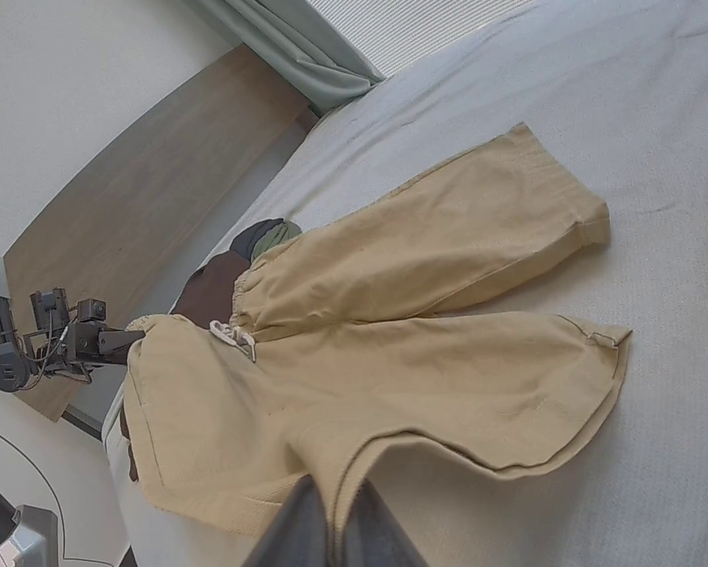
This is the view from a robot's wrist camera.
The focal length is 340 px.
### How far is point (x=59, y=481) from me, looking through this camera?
approximately 691 millimeters

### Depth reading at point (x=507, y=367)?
approximately 185 millimeters

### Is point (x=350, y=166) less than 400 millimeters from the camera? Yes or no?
no

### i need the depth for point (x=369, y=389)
approximately 242 millimeters

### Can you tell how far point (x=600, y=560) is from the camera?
approximately 105 millimeters

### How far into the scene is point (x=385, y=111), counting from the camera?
approximately 805 millimeters

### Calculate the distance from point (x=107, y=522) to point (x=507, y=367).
approximately 1238 millimeters

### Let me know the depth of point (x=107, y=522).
approximately 761 millimeters

